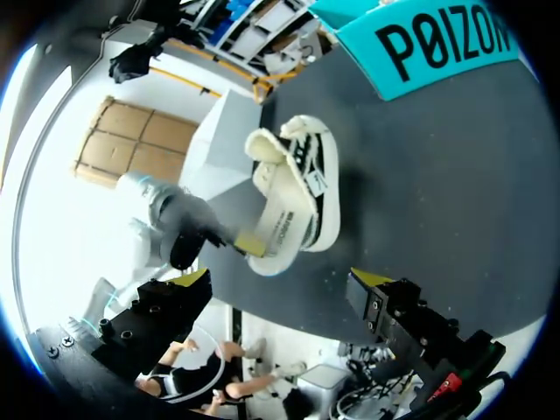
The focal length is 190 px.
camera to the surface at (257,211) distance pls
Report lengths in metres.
Approx. 0.452 metres.

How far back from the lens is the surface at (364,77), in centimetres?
Approx. 28.6 centimetres.

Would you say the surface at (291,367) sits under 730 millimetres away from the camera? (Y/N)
N.

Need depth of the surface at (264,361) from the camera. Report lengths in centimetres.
Approx. 124.3 centimetres.

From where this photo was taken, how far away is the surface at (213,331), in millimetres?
Approx. 1396 millimetres.

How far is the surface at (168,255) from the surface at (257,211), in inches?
Approx. 10.2 inches.

